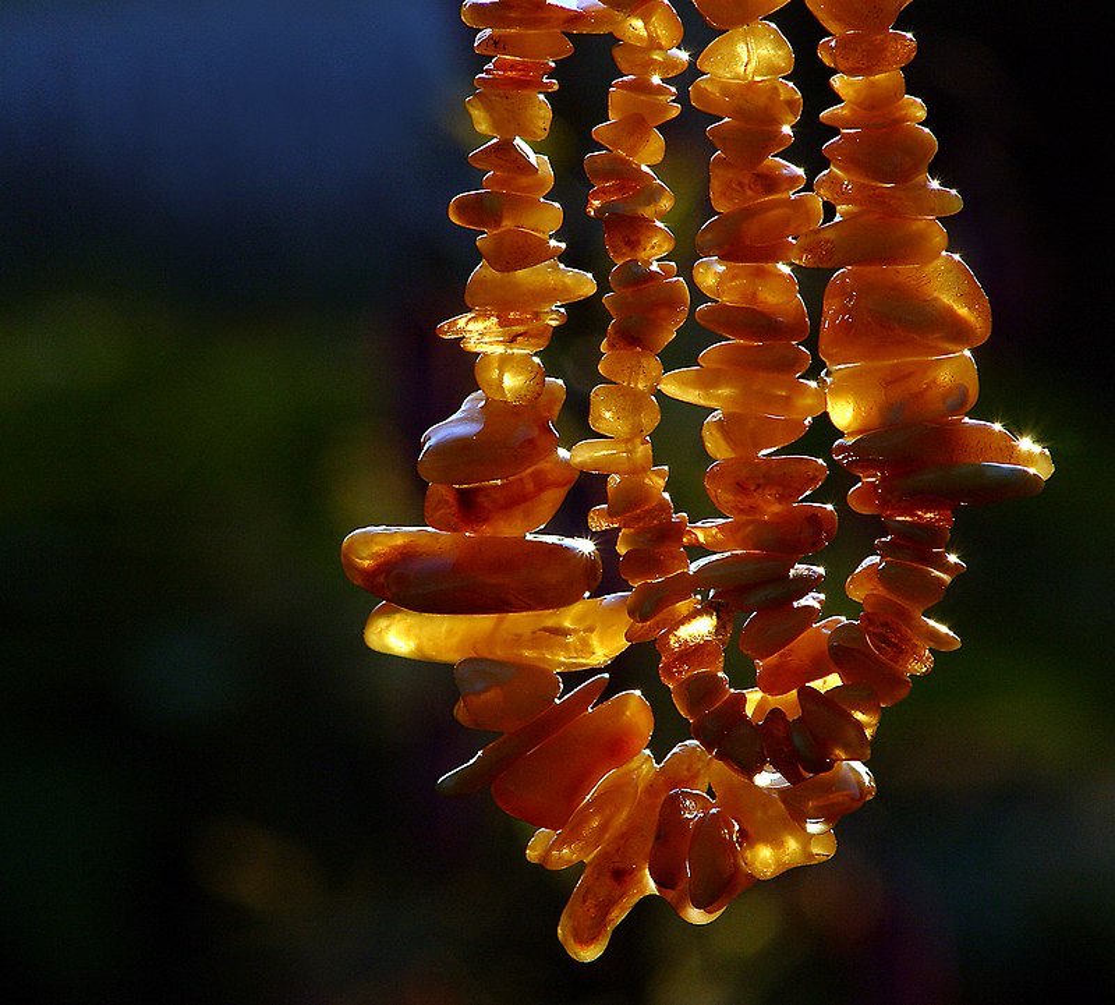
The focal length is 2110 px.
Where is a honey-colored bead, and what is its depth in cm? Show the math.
Position in the image: (506, 633)
Endpoints: (364, 636), (626, 630)
Apparent size = sqrt((626 - 364)**2 + (636 - 630)**2) = 262 px
True size ~ 2.5 cm
Depth = focal length * true size / apparent size = 2110 * 2.5 / 262 = 20.1 cm
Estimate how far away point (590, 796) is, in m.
0.203
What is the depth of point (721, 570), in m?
0.192
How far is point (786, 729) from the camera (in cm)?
19.4
